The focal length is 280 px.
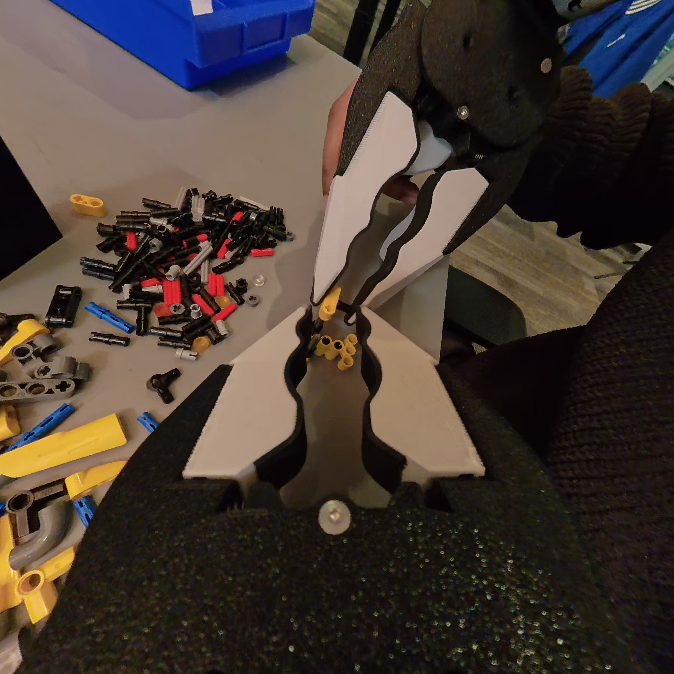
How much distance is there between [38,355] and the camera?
0.424 feet

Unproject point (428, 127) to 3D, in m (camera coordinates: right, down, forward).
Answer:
(0.048, -0.109, 0.148)

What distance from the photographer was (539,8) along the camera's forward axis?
0.396 ft

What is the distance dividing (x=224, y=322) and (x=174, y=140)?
166mm

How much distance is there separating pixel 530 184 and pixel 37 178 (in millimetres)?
356

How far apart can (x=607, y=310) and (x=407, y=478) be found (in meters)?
0.18

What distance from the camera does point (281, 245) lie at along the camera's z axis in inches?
8.45

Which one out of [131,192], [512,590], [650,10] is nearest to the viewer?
[512,590]

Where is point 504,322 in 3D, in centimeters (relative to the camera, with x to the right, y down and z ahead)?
(22.3, -1.9, 37.6)

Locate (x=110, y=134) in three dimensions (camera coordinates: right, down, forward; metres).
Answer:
(-0.163, -0.146, 0.204)

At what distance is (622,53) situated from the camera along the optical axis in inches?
46.92

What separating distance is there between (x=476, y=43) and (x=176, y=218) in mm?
180

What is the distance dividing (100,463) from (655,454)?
9.23 inches

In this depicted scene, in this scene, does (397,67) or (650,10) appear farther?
(650,10)

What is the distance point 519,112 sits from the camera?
13.3 centimetres

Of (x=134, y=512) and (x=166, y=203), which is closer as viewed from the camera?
(x=134, y=512)

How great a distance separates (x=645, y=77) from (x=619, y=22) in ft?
6.22

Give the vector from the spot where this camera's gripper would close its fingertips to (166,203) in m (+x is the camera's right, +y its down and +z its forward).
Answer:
(-0.118, -0.078, 0.043)

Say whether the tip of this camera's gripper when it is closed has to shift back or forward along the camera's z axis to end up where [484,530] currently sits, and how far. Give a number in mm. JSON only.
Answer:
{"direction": "back", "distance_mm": 102}

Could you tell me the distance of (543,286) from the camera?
1752mm

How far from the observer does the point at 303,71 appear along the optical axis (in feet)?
1.14

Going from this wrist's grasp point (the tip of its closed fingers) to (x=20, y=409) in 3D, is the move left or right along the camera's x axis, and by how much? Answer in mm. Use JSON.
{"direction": "left", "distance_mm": 137}

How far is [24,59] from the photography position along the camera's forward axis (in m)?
0.21

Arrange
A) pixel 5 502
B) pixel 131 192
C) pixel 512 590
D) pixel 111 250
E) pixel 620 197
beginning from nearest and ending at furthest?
pixel 512 590, pixel 5 502, pixel 111 250, pixel 131 192, pixel 620 197

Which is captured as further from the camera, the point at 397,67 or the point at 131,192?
the point at 131,192

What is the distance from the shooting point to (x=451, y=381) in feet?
0.29

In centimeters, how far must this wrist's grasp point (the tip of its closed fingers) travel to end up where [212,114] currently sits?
23.9
